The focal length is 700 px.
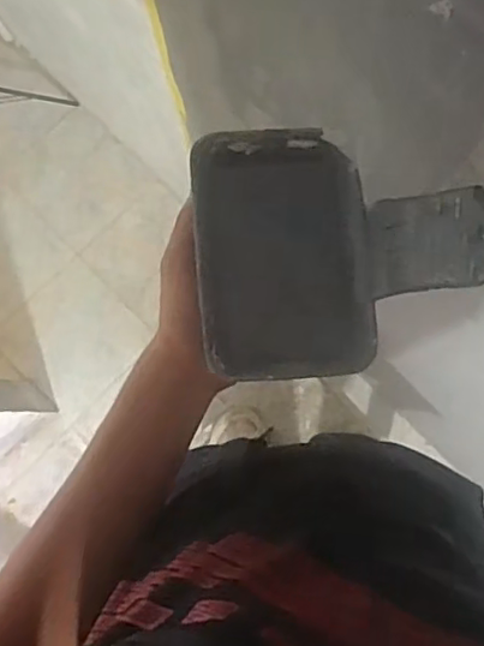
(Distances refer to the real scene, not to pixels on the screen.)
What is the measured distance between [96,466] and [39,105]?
203.0 cm

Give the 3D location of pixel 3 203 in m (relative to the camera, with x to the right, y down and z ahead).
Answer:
(-0.785, -0.403, 2.342)

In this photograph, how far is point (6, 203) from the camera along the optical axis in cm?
234.1

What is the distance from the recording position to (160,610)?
0.361m

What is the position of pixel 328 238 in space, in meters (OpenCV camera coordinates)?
(0.066, -0.065, 0.521)

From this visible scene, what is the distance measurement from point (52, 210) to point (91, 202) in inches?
5.29

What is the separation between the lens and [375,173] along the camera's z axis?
754 millimetres

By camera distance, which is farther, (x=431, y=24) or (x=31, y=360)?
(x=31, y=360)

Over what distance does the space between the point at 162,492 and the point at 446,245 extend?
0.259 metres

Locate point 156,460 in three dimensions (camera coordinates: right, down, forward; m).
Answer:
(-0.058, 0.094, 0.505)

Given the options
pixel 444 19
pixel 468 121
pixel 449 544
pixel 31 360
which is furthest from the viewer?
pixel 31 360

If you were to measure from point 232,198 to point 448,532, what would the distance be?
267 mm

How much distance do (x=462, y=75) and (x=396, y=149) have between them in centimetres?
18.7

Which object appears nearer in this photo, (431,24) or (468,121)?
(431,24)

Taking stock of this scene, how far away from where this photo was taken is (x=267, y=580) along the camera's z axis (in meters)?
0.349

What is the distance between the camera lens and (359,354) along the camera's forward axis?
0.481 metres

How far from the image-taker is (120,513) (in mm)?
492

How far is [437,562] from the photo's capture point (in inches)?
15.03

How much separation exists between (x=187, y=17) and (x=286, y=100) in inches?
7.22

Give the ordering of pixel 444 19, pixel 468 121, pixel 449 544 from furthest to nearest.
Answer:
pixel 468 121, pixel 444 19, pixel 449 544

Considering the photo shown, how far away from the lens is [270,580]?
0.348 metres

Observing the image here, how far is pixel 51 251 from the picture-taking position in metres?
2.237
